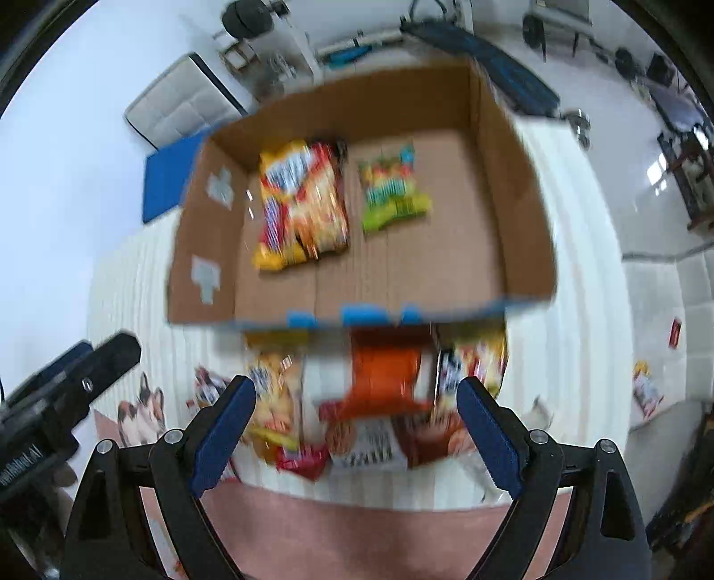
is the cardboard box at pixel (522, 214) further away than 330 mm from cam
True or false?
false
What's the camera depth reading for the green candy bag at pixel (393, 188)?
252 mm
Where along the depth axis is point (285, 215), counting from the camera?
272 mm
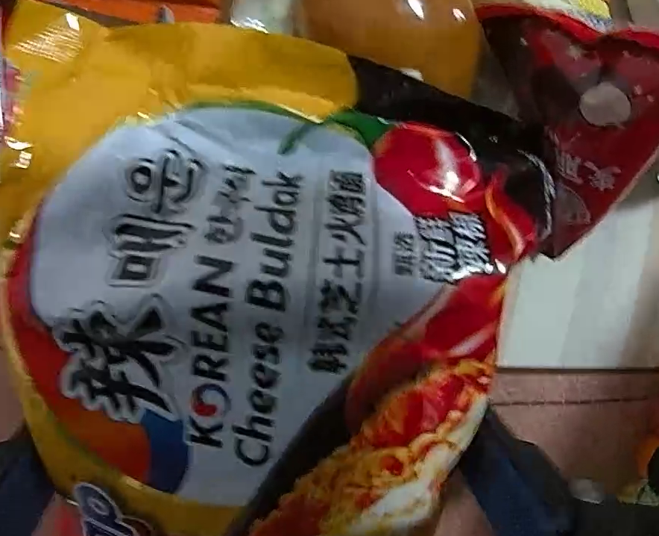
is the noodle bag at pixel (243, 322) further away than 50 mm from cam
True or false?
true
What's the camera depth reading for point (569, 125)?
81 mm
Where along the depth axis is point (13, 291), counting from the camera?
64 mm
